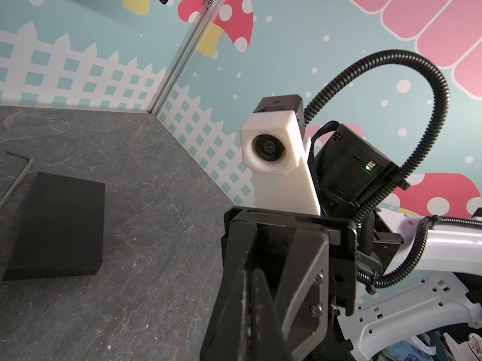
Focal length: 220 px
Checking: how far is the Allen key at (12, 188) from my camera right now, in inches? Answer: Depth: 13.3 inches.
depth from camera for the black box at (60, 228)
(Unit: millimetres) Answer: Around 323 millimetres.
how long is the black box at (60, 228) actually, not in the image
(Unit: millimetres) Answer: About 156 millimetres.
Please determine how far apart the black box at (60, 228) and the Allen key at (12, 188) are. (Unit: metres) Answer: Roughly 0.103 metres in a straight line.
